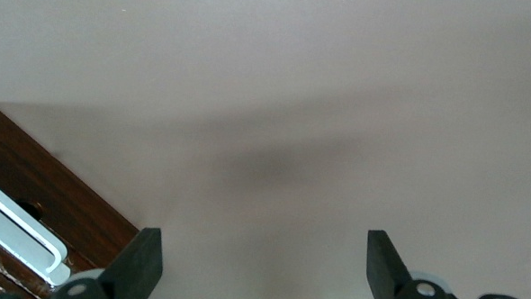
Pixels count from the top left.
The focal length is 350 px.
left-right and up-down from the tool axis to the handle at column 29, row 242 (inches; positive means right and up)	[-12, -6]
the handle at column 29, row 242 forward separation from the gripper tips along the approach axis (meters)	0.23
